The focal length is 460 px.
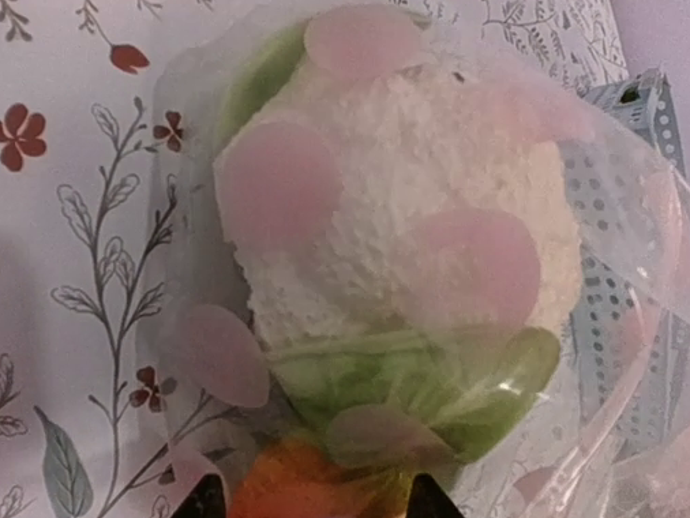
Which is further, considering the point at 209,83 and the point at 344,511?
the point at 209,83

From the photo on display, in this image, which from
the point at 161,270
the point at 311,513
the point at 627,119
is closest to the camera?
the point at 311,513

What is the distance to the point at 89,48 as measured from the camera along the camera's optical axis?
0.108 metres

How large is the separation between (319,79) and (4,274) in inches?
3.58

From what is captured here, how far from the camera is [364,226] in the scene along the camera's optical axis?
9.1 centimetres

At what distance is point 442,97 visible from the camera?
0.099m

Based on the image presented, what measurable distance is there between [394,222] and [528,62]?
0.894 ft

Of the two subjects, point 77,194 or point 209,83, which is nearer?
point 77,194

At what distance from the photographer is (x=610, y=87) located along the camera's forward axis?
339 millimetres

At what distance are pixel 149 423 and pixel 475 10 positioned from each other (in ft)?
0.893

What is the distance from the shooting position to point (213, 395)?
0.442ft

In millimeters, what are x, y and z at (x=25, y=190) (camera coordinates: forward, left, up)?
(98, 81, 18)

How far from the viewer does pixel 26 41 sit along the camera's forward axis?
0.311ft

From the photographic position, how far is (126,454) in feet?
0.376

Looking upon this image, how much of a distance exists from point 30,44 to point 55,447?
11.0 cm

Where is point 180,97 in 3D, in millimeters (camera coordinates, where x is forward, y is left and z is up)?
(128, 49, 49)

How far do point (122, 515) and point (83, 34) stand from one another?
0.459 ft

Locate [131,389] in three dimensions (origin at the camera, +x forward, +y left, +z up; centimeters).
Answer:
(11.7, 5.9, -3.7)

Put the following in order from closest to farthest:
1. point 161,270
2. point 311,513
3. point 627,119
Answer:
1. point 311,513
2. point 161,270
3. point 627,119

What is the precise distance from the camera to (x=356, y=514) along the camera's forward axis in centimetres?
9.1

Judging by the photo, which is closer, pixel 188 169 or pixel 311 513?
pixel 311 513

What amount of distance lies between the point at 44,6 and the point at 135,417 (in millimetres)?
120

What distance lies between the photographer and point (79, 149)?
0.108 m
